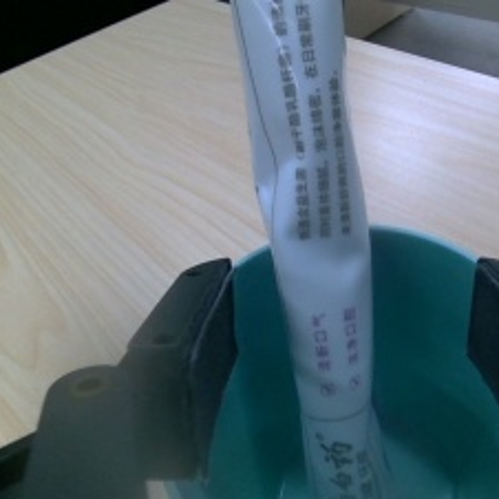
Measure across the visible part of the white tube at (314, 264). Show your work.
Real size ~ 2.0 cm
Edge pixels: (276, 269), (370, 257)
Size in the image = sqrt((370 - 276)**2 + (269 - 257)**2) = 95 px
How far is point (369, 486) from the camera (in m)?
0.12
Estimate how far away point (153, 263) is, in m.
0.28
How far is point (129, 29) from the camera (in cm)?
52.6
